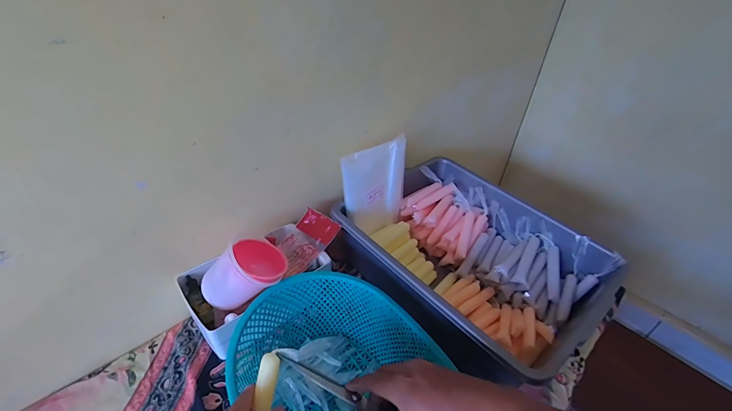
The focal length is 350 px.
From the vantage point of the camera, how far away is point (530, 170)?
1.17 metres

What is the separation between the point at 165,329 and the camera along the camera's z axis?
51.6cm

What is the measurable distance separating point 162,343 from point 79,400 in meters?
0.10

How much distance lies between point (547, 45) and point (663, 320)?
0.84 meters

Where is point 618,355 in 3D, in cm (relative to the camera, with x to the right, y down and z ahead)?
(65.5, 39.1, 90.6)

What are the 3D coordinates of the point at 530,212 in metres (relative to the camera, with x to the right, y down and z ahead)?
(0.292, 0.013, 0.619)

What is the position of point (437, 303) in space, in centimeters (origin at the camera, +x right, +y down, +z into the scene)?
(9.2, 12.6, 44.9)

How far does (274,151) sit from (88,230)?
24.5 centimetres

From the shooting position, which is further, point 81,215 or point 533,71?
point 533,71

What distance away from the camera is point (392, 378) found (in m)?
0.35

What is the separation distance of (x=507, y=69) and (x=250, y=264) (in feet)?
2.88

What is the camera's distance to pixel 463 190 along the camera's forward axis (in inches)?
27.81

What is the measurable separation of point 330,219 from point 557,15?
2.644ft

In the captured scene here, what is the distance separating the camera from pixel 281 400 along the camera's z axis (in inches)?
17.38

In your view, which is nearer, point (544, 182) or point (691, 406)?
point (691, 406)

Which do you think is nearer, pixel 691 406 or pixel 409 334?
pixel 409 334

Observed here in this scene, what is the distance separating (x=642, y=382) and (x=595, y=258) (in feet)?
1.90

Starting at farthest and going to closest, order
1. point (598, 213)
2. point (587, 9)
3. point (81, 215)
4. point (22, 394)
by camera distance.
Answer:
point (598, 213)
point (587, 9)
point (22, 394)
point (81, 215)

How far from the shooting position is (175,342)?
19.77 inches

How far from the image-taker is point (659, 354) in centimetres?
95.9

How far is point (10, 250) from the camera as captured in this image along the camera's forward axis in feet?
1.14

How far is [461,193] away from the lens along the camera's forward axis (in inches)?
27.73

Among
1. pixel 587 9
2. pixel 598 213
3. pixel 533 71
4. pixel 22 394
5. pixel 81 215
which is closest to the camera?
pixel 81 215
